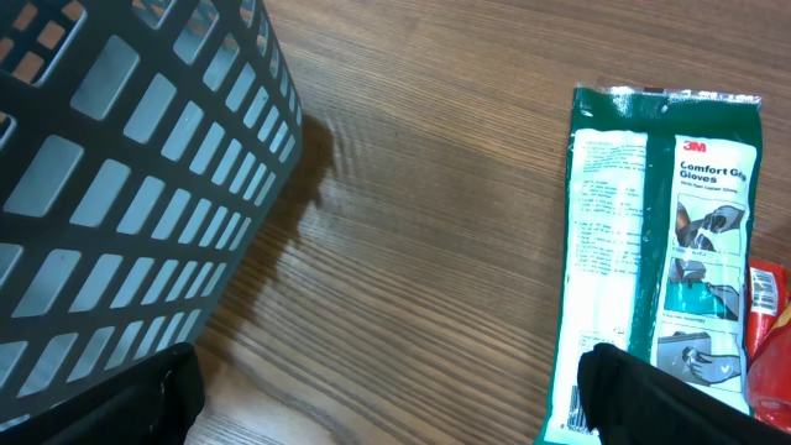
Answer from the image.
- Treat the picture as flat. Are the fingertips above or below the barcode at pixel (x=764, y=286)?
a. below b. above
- a
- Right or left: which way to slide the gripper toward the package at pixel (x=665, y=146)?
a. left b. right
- b
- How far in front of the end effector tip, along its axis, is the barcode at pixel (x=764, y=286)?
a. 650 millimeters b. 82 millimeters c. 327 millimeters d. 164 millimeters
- d
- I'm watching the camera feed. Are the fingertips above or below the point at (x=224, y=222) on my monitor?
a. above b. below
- b
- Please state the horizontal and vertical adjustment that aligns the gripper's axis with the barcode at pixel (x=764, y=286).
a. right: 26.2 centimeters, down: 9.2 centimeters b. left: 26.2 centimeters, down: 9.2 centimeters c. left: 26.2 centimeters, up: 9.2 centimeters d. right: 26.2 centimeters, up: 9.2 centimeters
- a
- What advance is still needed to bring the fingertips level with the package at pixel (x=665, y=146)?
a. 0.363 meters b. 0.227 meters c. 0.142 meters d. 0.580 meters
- b
